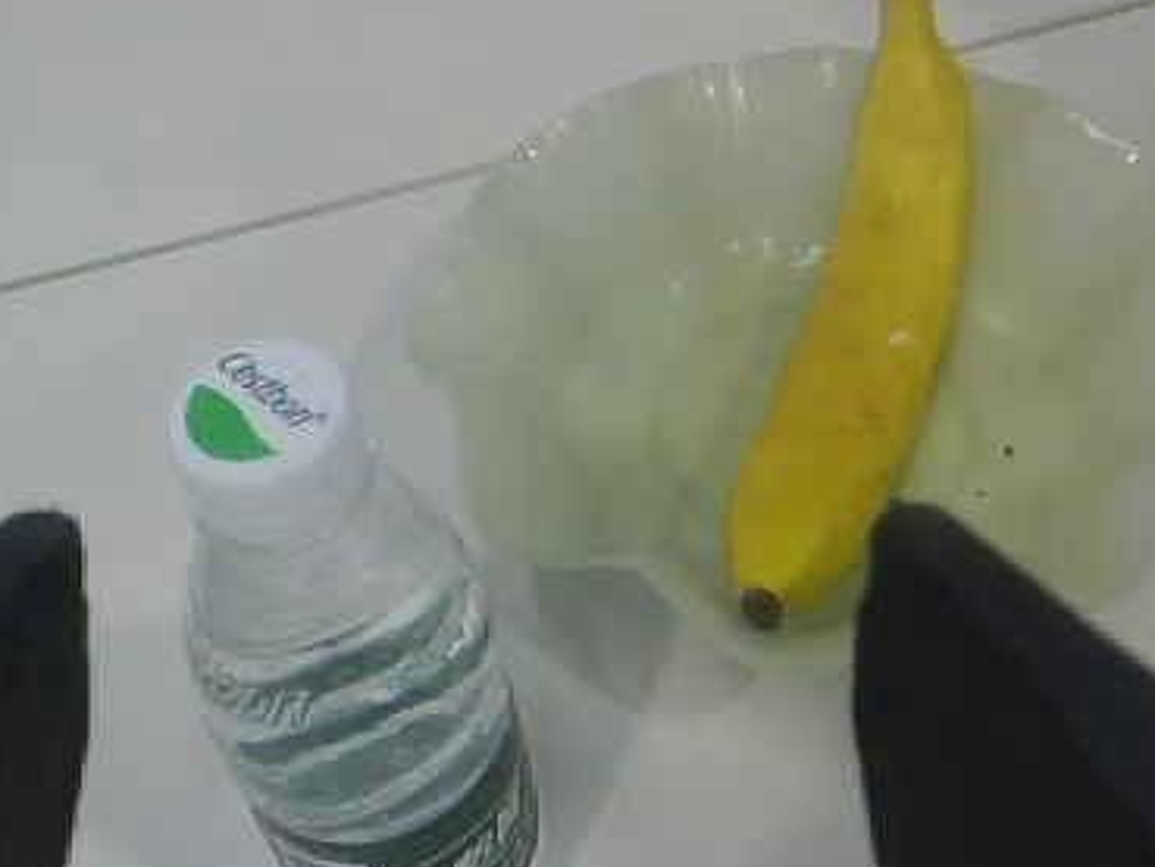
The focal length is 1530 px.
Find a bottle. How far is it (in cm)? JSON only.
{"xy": [361, 718], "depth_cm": 27.7}
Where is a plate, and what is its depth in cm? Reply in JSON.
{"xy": [1144, 311], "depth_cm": 41.7}
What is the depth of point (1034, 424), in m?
0.436
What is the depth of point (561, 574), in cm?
42.8
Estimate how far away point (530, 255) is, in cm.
47.0
